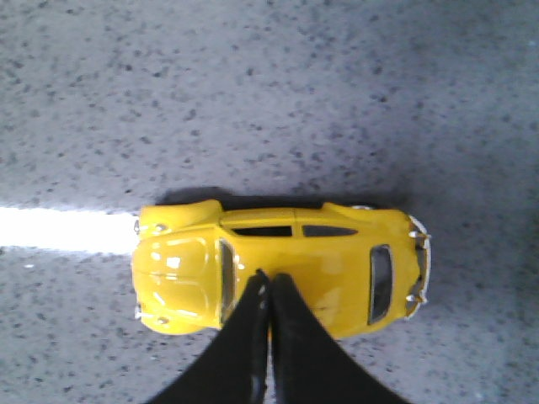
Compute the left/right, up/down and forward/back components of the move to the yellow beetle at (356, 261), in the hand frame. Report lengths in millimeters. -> 27 to the right / 4 up / 18 forward
